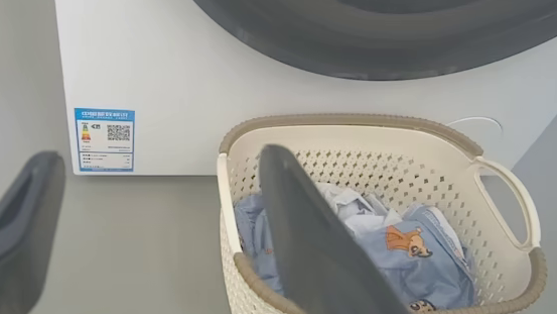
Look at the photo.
1. How much more depth does point [447, 209] have than point [106, 290]? Answer in a sentence.
From the camera, point [447, 209] is more distant than point [106, 290] by 9.4 cm.
2. is point [169, 221] further away than 100 cm from cam
No.
3. Do you think point [455, 204] or point [274, 58] is closer to the camera? Answer in a sentence.
Between point [455, 204] and point [274, 58], the one more in the foreground is point [274, 58].
4. Could you estimate how far point [137, 12] is from the camera? Answer in a sentence.
The camera's distance to point [137, 12] comes out to 40.9 cm.
5. Distance of point [42, 126] from the lens? Answer in a sentence.
Measured from the camera, point [42, 126] is 60.5 cm away.
